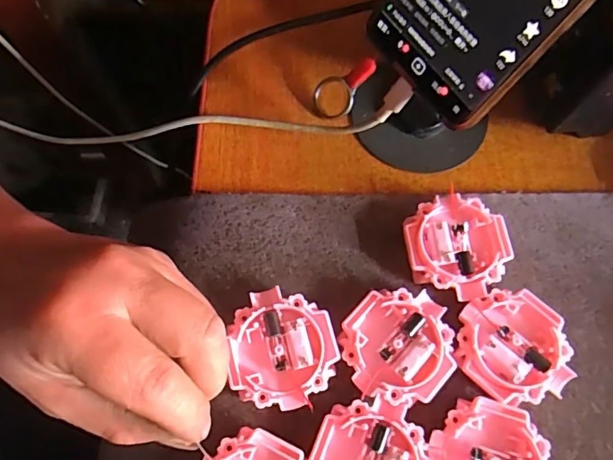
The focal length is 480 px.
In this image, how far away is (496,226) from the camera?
25.1cm

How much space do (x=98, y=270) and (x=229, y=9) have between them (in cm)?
22.2

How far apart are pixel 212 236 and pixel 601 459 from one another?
0.716 ft

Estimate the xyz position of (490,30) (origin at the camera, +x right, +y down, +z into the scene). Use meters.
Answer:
(0.077, -0.083, 0.200)

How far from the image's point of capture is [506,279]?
0.25 meters

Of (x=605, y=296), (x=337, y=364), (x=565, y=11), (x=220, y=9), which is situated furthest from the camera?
(x=220, y=9)

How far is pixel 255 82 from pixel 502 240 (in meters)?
0.17

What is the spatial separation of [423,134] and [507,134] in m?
0.05

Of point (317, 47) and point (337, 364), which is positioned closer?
point (337, 364)

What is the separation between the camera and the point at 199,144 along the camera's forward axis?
28.7 cm

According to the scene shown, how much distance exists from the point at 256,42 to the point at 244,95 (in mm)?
32

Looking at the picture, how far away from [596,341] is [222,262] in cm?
19.6

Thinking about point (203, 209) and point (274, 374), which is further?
point (203, 209)

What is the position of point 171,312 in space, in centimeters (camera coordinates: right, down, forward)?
(-5.1, 3.1, 18.0)

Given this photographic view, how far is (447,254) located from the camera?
0.24 metres

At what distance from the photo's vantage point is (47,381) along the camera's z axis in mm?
185

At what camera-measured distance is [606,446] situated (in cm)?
22.8

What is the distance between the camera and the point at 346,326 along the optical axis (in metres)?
0.23

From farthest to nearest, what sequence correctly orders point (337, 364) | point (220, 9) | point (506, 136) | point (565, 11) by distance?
point (220, 9) > point (506, 136) > point (337, 364) > point (565, 11)

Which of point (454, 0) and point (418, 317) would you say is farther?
point (418, 317)

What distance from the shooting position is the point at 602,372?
0.24 meters

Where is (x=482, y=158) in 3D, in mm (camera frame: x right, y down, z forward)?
(105, -42, 286)

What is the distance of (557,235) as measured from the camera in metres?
0.27
